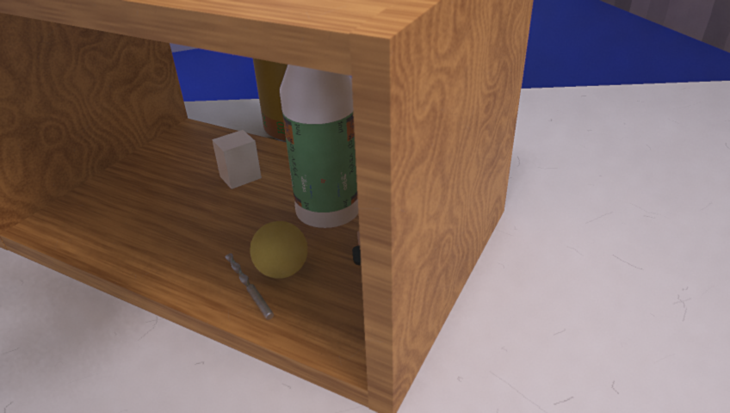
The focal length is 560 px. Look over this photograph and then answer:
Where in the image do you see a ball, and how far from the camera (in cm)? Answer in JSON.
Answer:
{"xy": [279, 249], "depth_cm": 37.4}

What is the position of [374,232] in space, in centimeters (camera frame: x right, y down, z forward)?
(0.4, 1.2, 24.7)

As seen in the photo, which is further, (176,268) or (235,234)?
(235,234)

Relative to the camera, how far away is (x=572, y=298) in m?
0.395

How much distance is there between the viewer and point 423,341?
1.116ft

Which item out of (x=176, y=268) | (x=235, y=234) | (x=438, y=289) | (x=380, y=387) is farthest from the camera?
(x=235, y=234)

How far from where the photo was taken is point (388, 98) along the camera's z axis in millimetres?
206

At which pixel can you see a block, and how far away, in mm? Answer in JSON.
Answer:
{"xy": [237, 158], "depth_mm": 481}

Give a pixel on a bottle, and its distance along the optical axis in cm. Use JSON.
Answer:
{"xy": [320, 144], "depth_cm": 39.9}

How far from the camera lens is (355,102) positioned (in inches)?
8.41

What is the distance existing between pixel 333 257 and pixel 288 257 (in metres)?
0.048

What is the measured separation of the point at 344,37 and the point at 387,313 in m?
0.135

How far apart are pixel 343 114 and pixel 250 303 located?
144mm

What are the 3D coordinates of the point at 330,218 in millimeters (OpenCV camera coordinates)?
(-27, 10, 438)

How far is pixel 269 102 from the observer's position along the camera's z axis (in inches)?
22.04

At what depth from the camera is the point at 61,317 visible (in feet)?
1.302

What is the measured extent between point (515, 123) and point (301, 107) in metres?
0.162

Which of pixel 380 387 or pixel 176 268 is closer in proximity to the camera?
pixel 380 387

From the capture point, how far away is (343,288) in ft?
1.273

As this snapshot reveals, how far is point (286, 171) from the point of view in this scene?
0.512 metres
